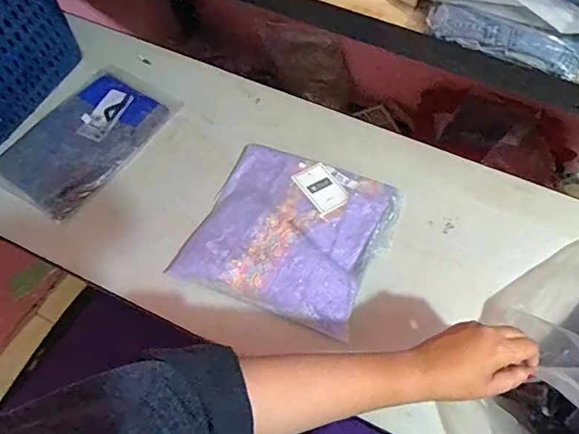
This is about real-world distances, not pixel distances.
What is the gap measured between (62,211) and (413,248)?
1.850ft

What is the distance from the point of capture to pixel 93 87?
3.055ft

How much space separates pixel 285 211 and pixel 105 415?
0.436 metres

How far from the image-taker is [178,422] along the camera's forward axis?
35.6 cm

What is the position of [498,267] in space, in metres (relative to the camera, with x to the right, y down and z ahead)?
(0.318, 0.077, 0.685)

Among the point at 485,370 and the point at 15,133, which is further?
the point at 15,133

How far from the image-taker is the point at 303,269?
2.239 feet

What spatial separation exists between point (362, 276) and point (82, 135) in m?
0.545

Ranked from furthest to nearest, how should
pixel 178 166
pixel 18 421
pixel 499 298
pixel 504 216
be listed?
pixel 178 166, pixel 504 216, pixel 499 298, pixel 18 421

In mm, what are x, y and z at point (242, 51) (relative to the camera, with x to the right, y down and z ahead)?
(-124, -473, 1422)

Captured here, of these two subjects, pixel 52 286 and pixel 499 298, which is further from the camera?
pixel 52 286

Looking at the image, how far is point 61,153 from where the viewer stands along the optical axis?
0.880 metres

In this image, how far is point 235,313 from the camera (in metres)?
0.702

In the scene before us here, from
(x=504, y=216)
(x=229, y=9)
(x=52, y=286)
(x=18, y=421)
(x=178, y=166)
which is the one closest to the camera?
(x=18, y=421)

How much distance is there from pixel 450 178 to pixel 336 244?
228mm

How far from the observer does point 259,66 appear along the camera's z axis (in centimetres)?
145.6

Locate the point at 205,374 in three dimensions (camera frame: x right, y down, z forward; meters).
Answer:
(-0.063, 0.123, 0.387)

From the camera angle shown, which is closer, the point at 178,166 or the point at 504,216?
the point at 504,216

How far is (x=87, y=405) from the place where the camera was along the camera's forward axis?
339 mm

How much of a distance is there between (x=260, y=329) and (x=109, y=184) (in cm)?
37.1

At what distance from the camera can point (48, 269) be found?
4.890ft

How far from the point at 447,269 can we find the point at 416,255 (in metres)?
0.051

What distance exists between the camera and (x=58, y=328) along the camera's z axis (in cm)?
156.3
